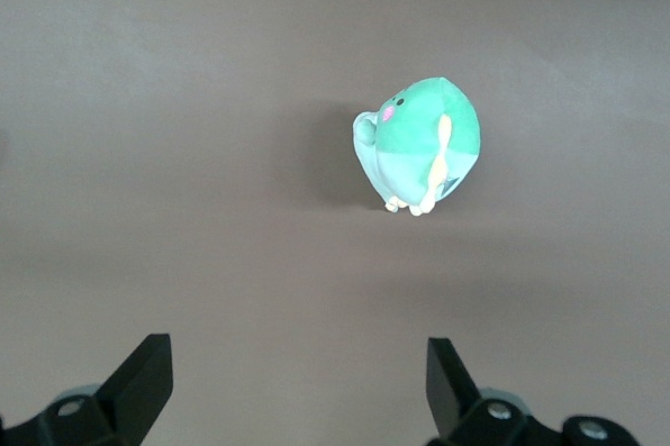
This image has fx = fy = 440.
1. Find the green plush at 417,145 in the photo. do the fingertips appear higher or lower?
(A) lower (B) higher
(A) lower
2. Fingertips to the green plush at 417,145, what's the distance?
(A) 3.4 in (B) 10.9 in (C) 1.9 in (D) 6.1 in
(B) 10.9 in
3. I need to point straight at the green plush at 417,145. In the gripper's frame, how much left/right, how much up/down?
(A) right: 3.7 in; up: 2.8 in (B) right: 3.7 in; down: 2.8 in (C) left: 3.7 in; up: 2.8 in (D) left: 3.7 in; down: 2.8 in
(A) right: 3.7 in; up: 2.8 in
